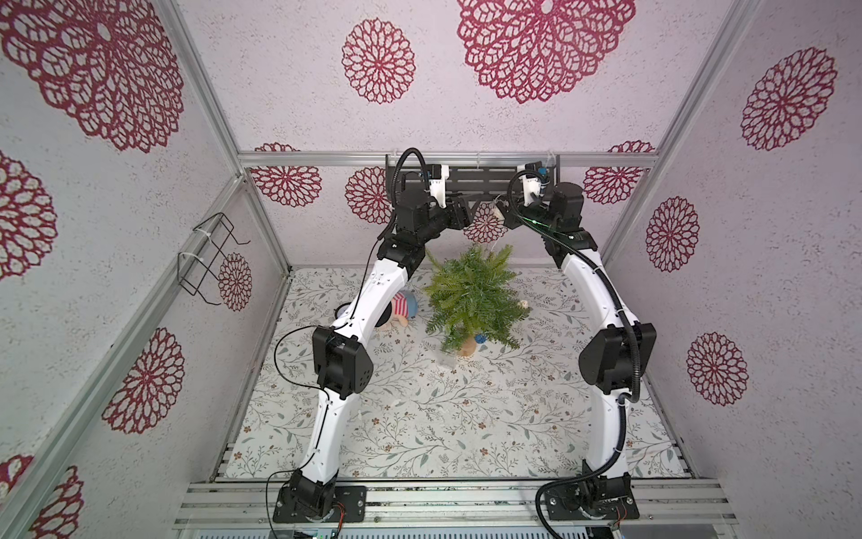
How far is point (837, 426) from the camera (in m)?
0.563
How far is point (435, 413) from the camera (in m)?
0.893
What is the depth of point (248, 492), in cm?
78.5
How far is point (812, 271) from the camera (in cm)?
59.3
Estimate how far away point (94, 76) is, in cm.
55.7
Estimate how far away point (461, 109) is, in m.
0.861
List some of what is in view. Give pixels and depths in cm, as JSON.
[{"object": "small green christmas tree", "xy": [472, 296], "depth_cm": 76.4}, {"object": "clear battery box", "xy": [442, 359], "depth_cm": 96.2}, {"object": "plush doll striped shirt", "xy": [404, 304], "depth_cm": 104.7}]
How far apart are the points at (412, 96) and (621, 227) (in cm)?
79.7
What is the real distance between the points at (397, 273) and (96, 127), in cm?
55.7
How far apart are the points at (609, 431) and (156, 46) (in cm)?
118.1
